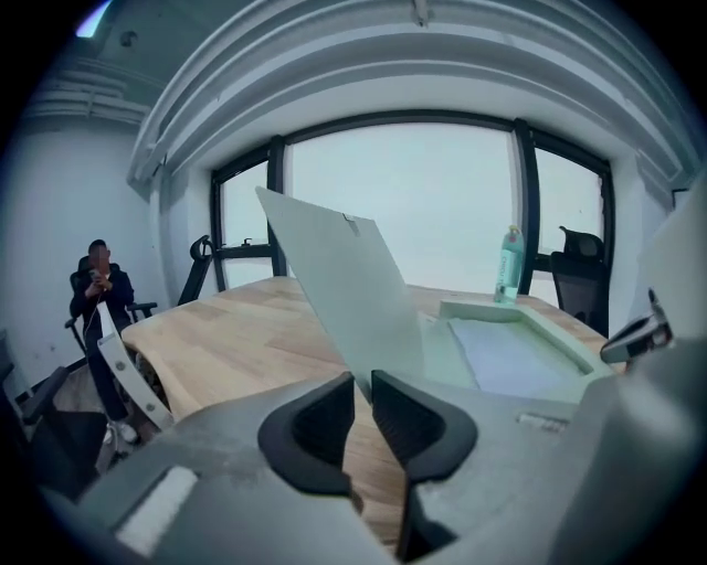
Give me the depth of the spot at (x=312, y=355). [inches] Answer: 10.7 in.
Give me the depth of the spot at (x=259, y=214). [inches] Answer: 47.8 in.
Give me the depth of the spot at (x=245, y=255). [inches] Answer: 52.4 in.
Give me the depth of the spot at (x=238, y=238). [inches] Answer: 53.5 in.
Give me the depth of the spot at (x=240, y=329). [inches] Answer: 13.4 in.
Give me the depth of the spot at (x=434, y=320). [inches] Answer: 14.6 in.
